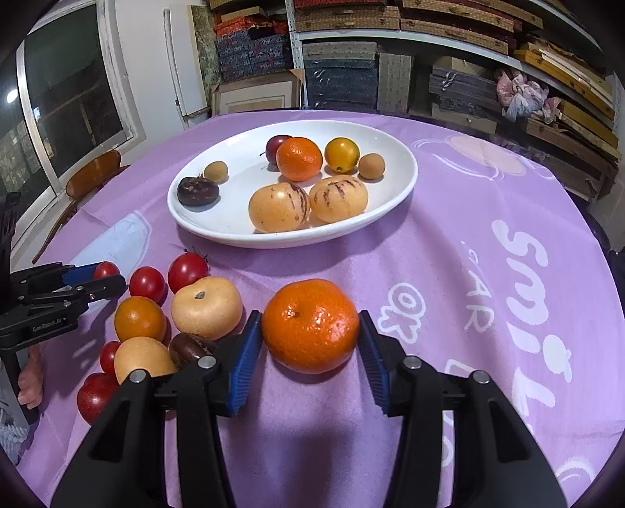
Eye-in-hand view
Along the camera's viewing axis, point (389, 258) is 169 millimeters out.
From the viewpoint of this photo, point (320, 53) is 928 millimeters away.
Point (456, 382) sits 65 millimeters from the camera.
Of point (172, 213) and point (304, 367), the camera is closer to point (304, 367).
